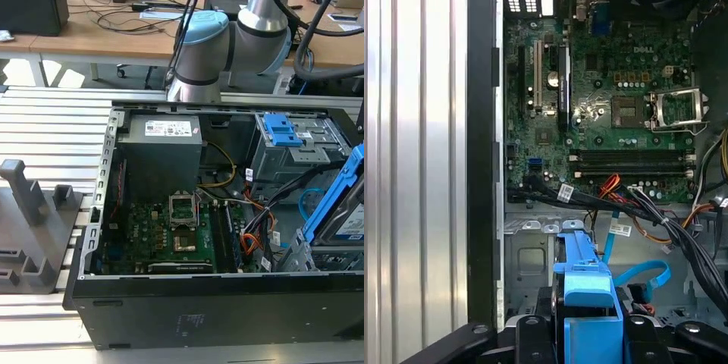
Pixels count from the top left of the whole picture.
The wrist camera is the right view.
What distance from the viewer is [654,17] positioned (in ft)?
1.12

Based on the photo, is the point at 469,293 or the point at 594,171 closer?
the point at 469,293

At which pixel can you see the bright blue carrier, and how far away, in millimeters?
[585, 284], 119 millimeters

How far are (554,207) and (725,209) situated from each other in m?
0.20

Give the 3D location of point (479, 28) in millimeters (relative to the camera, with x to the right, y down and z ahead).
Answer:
(-52, -120, 237)

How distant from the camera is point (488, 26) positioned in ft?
0.78

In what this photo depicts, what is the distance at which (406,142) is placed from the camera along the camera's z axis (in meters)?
0.42

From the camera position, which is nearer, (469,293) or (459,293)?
(469,293)

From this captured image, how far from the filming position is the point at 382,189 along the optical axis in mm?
414

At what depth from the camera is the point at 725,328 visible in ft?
1.05

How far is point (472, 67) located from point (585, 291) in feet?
0.63

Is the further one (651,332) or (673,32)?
(673,32)

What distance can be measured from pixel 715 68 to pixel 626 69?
0.11 meters

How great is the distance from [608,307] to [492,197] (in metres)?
0.14

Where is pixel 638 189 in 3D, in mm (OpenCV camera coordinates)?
(110, 9, 352)

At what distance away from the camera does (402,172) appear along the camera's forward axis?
414 mm

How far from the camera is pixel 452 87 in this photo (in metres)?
0.42

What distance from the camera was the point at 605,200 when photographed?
31.5 centimetres
